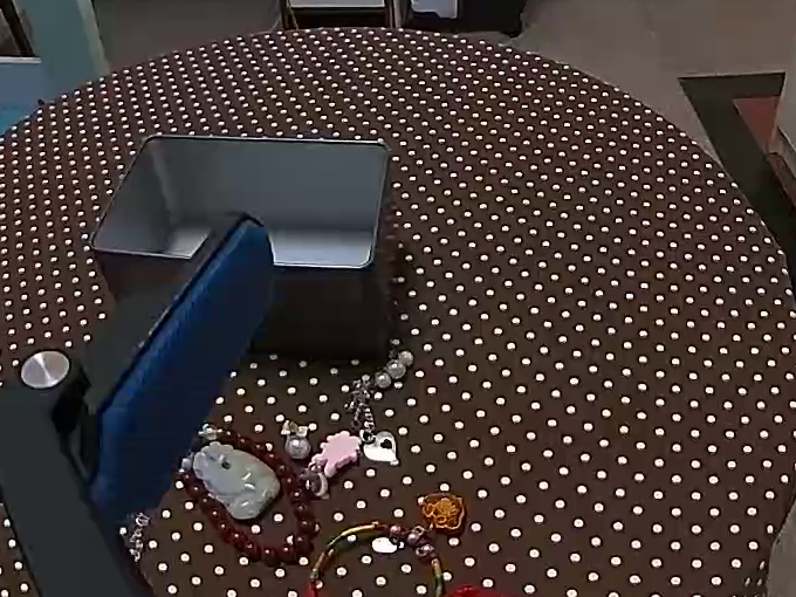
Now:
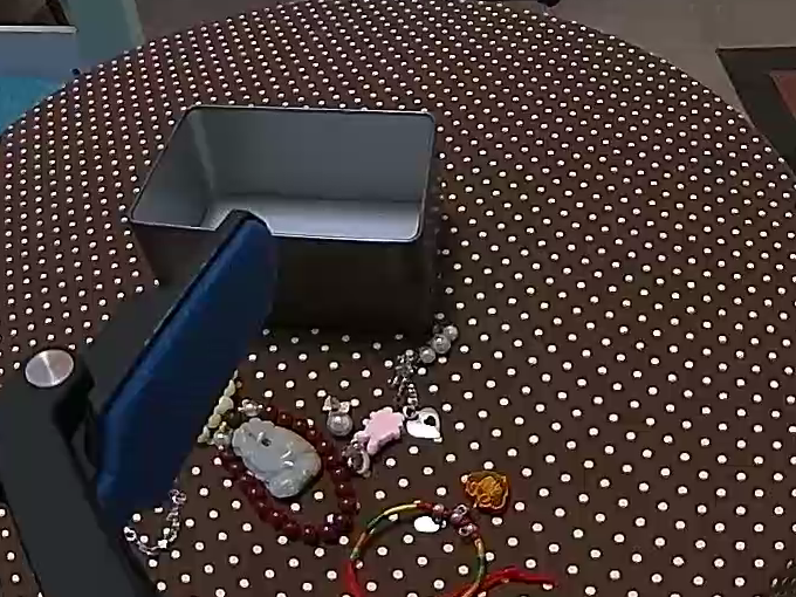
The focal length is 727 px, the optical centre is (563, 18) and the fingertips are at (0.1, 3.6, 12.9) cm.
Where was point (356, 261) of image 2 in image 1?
[318, 287]
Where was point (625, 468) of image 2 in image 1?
[580, 490]
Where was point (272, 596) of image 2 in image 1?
out of view
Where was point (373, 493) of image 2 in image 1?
[331, 515]
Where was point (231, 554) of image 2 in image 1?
[193, 575]
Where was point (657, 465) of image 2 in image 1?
[611, 486]
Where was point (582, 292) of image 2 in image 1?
[536, 317]
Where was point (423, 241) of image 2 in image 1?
[377, 269]
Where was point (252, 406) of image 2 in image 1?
[212, 430]
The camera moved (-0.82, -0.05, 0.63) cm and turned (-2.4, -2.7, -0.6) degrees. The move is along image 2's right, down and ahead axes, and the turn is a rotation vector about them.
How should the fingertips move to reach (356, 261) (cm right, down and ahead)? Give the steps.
Same point in image 1: (318, 287)
Lens distortion: too large to triangulate
Depth by eye ≈ 28.5 cm
Right of the camera ≈ -8.7 cm
Down from the camera ≈ 10.2 cm
From the fingertips = (right, down, depth) - fingertips = (-8.7, 10.2, 28.5) - (0.1, 3.6, 12.9) = (-8.8, 6.6, 15.6) cm
If I closed now, would that point be between the fingertips? no
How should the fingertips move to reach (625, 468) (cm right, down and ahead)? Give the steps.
Same point in image 1: (580, 490)
Lens distortion: too large to triangulate
Depth by eye ≈ 25.7 cm
Right of the camera ≈ 2.5 cm
Down from the camera ≈ 18.6 cm
From the fingertips = (right, down, depth) - fingertips = (2.5, 18.6, 25.7) - (0.1, 3.6, 12.9) = (2.4, 15.0, 12.8) cm
If I closed now, would that point be between the fingertips? no
